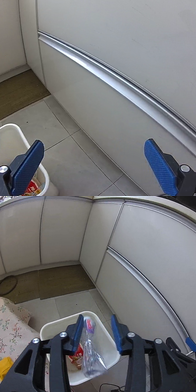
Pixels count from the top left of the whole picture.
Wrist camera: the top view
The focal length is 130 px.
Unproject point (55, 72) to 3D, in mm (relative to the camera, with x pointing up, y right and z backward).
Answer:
(100, -164, -501)

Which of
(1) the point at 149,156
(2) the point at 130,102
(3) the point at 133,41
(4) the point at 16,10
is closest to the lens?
(1) the point at 149,156

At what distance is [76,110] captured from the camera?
50.1 centimetres

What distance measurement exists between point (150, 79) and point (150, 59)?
1.36 inches

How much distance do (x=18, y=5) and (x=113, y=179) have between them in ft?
3.604

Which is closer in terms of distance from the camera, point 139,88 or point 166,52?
point 166,52

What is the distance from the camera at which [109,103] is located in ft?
1.031

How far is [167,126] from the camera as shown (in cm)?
20.7

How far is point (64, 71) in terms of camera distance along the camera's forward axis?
433 mm

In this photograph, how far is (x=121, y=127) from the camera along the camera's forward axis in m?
0.317

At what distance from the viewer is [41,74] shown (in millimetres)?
678

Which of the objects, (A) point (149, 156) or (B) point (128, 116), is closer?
(A) point (149, 156)

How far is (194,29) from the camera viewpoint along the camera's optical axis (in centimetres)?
11.6

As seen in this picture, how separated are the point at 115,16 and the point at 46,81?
0.557 m

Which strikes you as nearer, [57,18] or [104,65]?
[104,65]

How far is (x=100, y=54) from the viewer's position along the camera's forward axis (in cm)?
27.2

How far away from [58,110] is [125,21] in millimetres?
604

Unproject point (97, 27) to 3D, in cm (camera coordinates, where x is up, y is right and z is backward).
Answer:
(14.3, 0.0, -24.2)

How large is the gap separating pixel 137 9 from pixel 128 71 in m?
0.112

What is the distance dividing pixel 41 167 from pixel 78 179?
0.278 meters

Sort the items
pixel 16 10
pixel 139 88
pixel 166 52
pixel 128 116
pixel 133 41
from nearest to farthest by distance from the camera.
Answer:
pixel 166 52 → pixel 133 41 → pixel 139 88 → pixel 128 116 → pixel 16 10

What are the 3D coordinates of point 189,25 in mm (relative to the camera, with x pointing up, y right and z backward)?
(92, 114, -118)

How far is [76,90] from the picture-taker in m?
0.419
